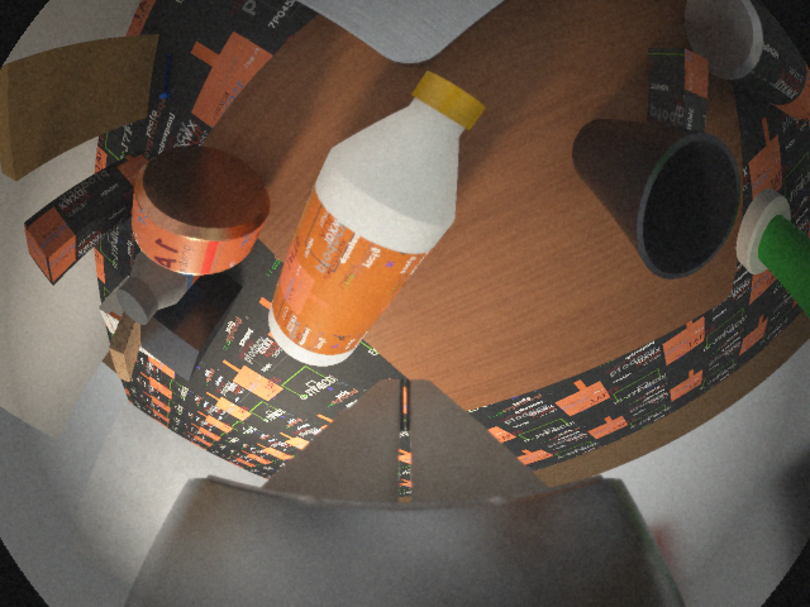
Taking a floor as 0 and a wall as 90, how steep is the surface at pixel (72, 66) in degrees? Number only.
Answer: 90
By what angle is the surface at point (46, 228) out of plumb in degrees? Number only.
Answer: 0
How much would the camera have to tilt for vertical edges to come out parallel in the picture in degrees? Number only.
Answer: 48
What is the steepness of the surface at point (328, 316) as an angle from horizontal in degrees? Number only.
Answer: 5
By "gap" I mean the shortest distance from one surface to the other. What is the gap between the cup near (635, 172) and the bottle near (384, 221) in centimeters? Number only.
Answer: 5.8
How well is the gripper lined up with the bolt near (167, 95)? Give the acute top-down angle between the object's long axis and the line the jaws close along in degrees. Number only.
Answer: 71
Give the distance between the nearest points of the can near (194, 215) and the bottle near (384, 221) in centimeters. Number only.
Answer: 2.0
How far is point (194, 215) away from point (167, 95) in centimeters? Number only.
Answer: 11.8
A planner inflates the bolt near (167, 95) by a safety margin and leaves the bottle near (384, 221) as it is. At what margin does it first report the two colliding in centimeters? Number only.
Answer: 14.3
